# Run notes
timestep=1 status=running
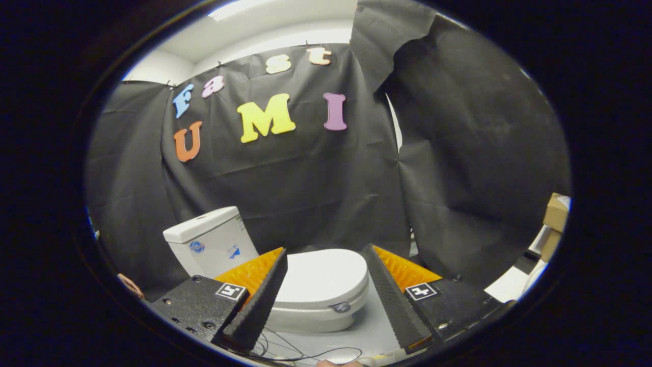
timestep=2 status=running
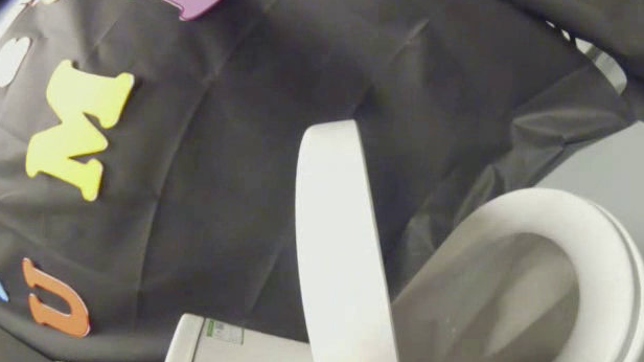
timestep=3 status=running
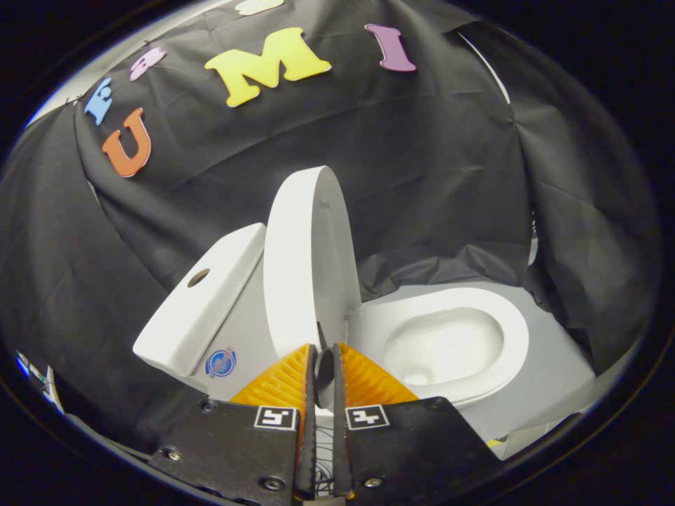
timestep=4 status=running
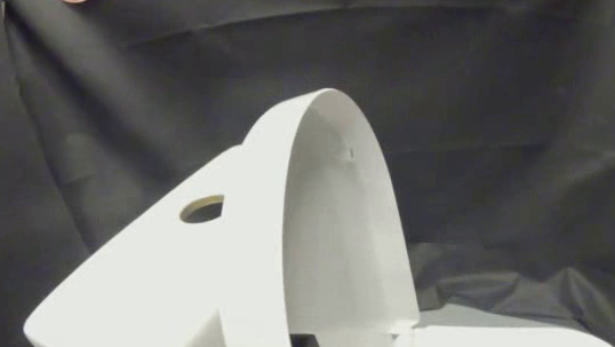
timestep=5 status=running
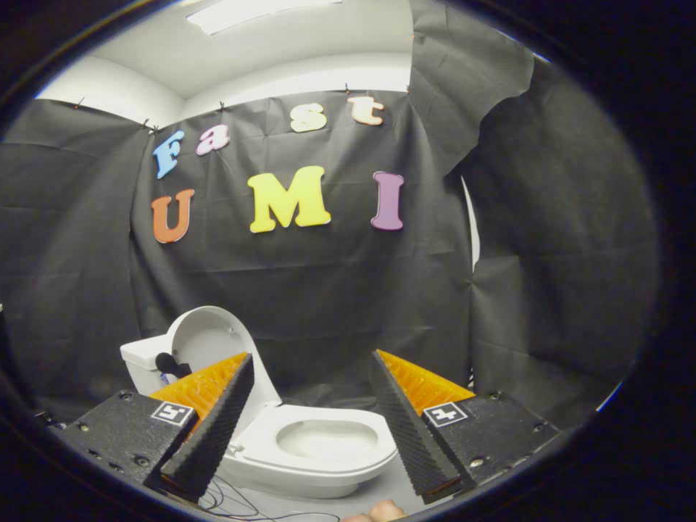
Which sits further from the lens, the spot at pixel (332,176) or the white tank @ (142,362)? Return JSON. {"value": "spot at pixel (332,176)"}
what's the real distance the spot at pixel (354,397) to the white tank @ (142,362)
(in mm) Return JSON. {"value_mm": 1127}
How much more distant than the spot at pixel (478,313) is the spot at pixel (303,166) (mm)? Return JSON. {"value_mm": 192}
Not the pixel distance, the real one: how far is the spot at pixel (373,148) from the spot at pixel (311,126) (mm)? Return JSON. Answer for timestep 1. {"value_mm": 451}
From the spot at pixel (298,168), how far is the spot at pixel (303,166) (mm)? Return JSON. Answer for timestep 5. {"value_mm": 29}
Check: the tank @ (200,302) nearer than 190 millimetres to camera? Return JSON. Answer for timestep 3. {"value": false}
